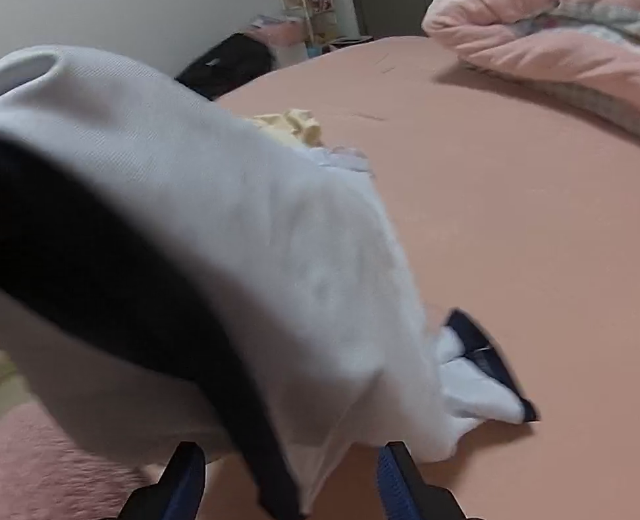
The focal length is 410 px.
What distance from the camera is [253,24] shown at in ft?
6.870

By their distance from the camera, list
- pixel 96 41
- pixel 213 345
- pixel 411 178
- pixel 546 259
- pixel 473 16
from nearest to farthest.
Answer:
pixel 213 345
pixel 546 259
pixel 411 178
pixel 473 16
pixel 96 41

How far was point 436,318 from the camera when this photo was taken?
32.2 centimetres

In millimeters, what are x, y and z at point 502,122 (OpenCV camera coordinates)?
(313, -250, 623)

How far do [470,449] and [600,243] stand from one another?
29.0cm

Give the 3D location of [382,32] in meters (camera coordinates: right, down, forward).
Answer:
(0.471, -1.709, 2.626)

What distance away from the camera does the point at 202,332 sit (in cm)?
8.1

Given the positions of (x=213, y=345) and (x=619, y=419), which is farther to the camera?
(x=619, y=419)

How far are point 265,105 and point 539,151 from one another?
56.3 centimetres

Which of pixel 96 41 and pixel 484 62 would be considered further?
pixel 96 41

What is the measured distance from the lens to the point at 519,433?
0.234 metres

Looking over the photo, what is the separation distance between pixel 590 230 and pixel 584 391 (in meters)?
0.221

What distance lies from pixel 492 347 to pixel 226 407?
224 millimetres

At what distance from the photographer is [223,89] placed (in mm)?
1910

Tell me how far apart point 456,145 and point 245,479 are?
52.7cm

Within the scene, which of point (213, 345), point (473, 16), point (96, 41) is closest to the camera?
point (213, 345)

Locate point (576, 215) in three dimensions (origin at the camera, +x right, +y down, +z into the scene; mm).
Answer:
(302, -67, 408)

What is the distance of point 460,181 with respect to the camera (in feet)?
1.589

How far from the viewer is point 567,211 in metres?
0.413

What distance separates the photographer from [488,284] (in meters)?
0.344

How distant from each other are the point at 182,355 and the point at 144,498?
0.118 feet

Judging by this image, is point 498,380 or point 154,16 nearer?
point 498,380

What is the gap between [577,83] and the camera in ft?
1.980
